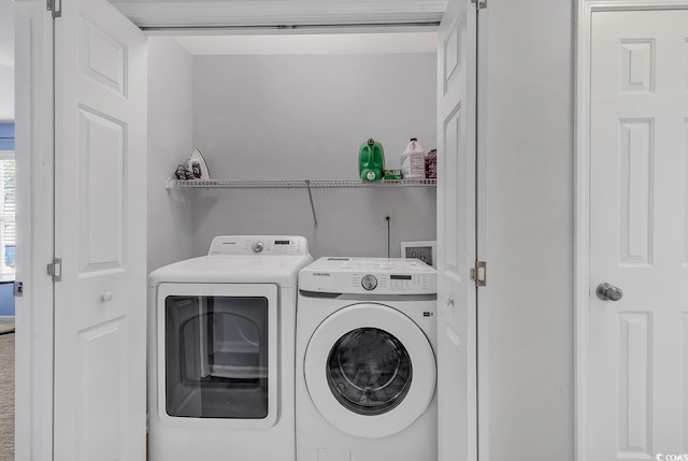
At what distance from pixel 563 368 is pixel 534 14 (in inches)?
54.4

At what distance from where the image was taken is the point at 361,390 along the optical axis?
1.73 meters

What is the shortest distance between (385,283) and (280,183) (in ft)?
3.74

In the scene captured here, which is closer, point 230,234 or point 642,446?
point 642,446

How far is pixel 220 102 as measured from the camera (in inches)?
104

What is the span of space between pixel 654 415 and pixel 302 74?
8.60 feet

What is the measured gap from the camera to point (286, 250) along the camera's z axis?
2.30 meters

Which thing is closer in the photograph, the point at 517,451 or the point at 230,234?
the point at 517,451

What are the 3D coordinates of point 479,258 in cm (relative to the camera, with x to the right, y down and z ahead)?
(40, 8, 110)

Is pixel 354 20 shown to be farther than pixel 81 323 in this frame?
Yes

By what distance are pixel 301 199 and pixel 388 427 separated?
5.05ft

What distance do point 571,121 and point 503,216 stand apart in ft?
1.46

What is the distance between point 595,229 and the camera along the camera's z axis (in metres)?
1.45

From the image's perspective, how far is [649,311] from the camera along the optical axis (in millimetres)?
1442

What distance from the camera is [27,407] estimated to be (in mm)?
1191

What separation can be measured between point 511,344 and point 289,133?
1924 millimetres

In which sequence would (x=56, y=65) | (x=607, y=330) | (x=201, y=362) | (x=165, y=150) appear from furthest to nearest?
(x=165, y=150) → (x=201, y=362) → (x=607, y=330) → (x=56, y=65)

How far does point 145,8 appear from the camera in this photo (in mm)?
1498

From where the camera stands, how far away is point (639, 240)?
145cm

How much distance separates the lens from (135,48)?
5.04 feet

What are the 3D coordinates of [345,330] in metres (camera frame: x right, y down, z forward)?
(0.01, 0.44, 1.67)

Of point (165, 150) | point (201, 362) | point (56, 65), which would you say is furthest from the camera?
point (165, 150)

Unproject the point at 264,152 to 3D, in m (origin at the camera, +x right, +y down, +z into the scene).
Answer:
(-0.56, -0.55, 2.64)
